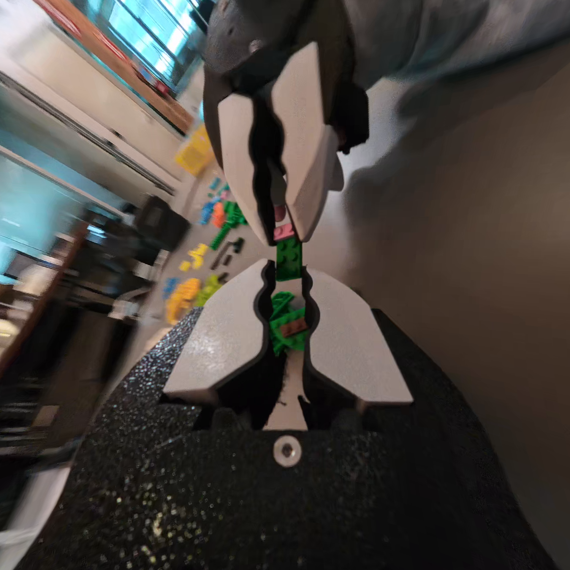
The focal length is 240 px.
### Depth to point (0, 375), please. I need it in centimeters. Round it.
112cm, roughly.

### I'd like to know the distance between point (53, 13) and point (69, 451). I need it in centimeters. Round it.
Roughly 407cm in a straight line.

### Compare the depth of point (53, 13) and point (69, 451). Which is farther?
Point (53, 13), I'd say.

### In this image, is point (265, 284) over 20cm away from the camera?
No.

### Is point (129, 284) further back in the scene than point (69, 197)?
No.

